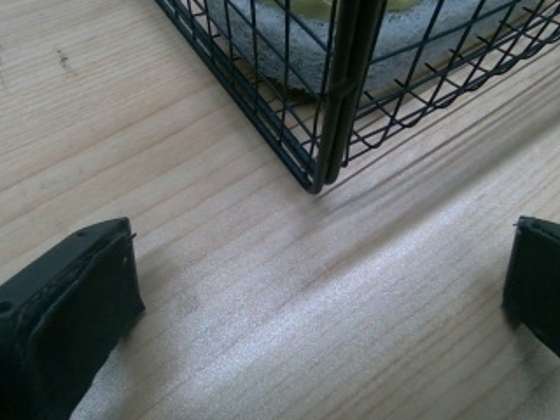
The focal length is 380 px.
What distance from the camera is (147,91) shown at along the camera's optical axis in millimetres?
130

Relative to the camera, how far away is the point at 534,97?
12.7 cm

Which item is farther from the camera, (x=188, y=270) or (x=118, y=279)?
(x=188, y=270)

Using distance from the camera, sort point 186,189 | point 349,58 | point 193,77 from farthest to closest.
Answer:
1. point 193,77
2. point 186,189
3. point 349,58

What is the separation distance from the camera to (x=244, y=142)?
0.120 m

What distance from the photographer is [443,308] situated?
0.096m

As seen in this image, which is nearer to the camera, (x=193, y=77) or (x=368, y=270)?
(x=368, y=270)

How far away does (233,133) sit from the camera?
4.78 inches

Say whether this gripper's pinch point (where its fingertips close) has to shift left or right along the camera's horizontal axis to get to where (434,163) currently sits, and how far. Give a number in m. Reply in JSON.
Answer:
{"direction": "right", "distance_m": 0.038}

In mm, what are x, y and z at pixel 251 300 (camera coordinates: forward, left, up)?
(98, 7, -23)

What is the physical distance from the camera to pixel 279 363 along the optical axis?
0.091 m

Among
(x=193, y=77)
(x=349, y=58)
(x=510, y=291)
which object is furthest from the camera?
(x=193, y=77)

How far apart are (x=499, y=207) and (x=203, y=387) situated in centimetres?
9.4

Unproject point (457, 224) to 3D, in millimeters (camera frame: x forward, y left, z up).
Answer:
(107, -50, -4)

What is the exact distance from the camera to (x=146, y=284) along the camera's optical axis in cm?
10.0

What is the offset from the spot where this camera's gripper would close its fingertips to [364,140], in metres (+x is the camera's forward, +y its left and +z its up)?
(0.006, -0.017, 0.029)

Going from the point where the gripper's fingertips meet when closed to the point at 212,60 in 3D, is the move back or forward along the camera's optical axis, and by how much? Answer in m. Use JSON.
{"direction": "forward", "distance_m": 0.019}

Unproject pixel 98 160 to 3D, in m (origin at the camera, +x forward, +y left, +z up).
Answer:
(0.117, 0.056, 0.015)

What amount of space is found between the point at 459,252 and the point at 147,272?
3.31 inches

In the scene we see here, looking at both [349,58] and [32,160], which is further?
[32,160]

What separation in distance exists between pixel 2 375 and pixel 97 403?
41mm

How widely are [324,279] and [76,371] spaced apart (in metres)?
0.059

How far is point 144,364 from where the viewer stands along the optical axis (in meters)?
0.091

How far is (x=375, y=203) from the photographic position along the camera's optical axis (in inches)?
4.32

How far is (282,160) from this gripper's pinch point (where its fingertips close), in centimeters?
2.4

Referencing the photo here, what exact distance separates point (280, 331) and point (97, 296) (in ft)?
0.145

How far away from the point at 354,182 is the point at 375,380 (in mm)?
54
